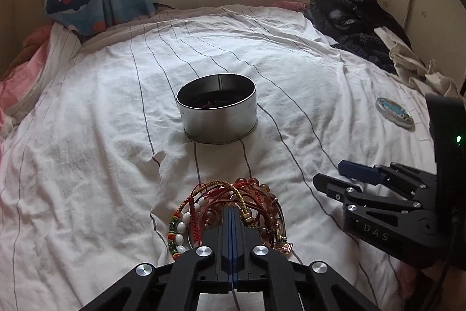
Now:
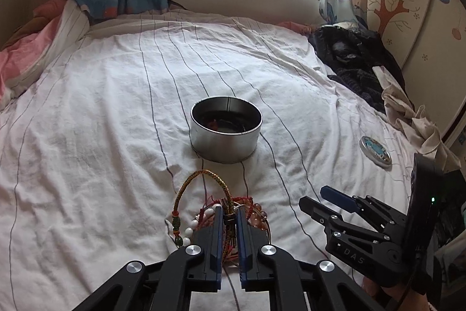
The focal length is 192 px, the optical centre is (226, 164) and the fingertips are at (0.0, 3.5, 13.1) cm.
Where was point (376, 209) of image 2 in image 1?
[403, 175]
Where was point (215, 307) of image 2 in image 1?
[221, 308]
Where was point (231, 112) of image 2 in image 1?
[224, 90]
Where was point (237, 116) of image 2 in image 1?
[233, 94]
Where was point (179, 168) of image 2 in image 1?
[164, 154]
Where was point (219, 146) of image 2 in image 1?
[212, 126]
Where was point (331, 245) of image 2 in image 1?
[347, 223]
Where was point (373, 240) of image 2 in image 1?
[402, 210]
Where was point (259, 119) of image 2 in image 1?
[252, 90]
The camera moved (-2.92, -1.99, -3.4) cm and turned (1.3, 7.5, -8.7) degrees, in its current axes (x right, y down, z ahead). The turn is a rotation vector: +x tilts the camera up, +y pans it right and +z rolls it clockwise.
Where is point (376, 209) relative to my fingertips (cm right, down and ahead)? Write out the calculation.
Match in image 1: (403, 175)
Lens distortion: too large to triangulate
Depth: about 17.1 cm
Right of the camera: about 17.7 cm
Down from the camera: about 5.3 cm
From the fingertips = (right, down, depth) - fingertips = (17.7, 5.3, 17.1) - (0.0, 3.5, 13.1) = (17.7, 1.8, 4.0) cm
Between the fingers? no
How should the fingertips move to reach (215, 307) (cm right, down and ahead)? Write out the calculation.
Match in image 1: (221, 308)
Lens distortion: too large to triangulate
Depth: about 12.7 cm
Right of the camera: about -1.0 cm
Down from the camera: about 11.8 cm
From the fingertips = (right, down, depth) - fingertips = (-1.0, 11.8, 12.7) - (0.0, 3.5, 13.1) = (-1.0, 8.3, -0.4) cm
Between the fingers? no
